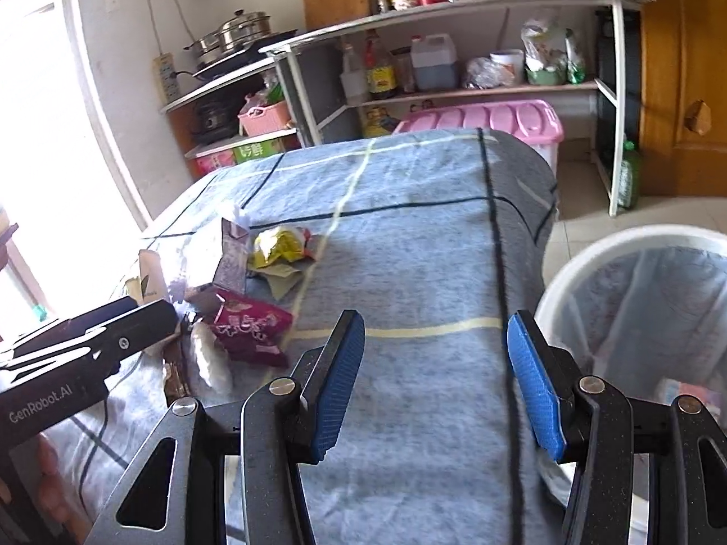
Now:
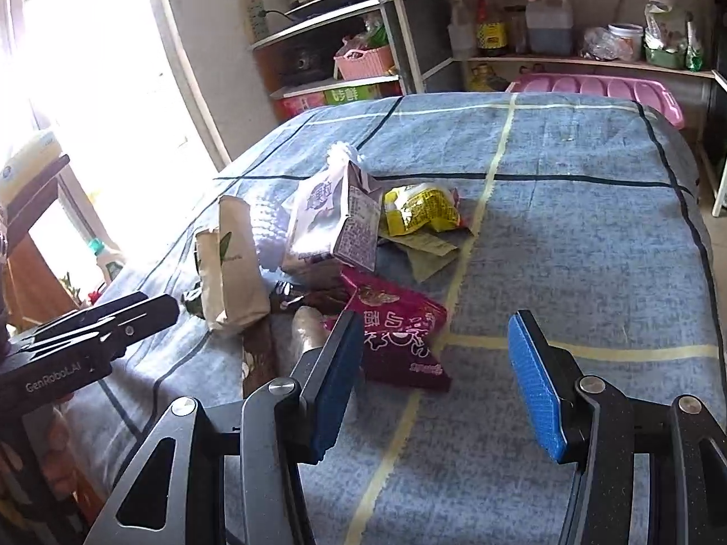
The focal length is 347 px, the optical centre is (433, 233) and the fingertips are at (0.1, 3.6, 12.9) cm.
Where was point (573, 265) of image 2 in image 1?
[380, 272]
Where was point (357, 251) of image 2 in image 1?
[229, 280]
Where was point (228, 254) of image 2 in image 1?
[147, 291]
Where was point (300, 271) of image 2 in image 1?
[196, 299]
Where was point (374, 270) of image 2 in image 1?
[245, 293]
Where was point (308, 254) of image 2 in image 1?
[198, 286]
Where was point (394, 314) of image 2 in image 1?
[247, 317]
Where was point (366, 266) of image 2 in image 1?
[238, 290]
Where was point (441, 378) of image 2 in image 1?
[279, 357]
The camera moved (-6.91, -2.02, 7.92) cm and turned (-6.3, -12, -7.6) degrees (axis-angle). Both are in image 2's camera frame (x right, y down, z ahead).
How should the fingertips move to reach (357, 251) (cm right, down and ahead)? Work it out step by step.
Same point in image 1: (229, 280)
Lens distortion: too large to triangulate
Estimated depth ≈ 19.9 cm
Right of the camera = (x - centre x) · depth / focal length = (357 - 433) · 19.9 / 347 = -4.4 cm
Down from the camera = (y - centre y) · depth / focal length = (251 - 233) · 19.9 / 347 = 1.0 cm
Offset = (right, down, depth) - fingertips = (-4.4, 1.0, 19.9) - (0.1, 3.6, 12.9) = (-4.5, -2.6, 7.0) cm
If I closed now, would that point be between the fingertips? no
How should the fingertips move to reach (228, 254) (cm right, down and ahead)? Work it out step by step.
Same point in image 1: (147, 291)
Lens distortion: too large to triangulate
Estimated depth ≈ 19.2 cm
Right of the camera ≈ -13.0 cm
Down from the camera ≈ 1.3 cm
Offset = (right, down, depth) - fingertips = (-13.0, 1.3, 19.2) - (0.1, 3.6, 12.9) = (-13.1, -2.3, 6.3) cm
If I closed now, would that point be between the fingertips? no
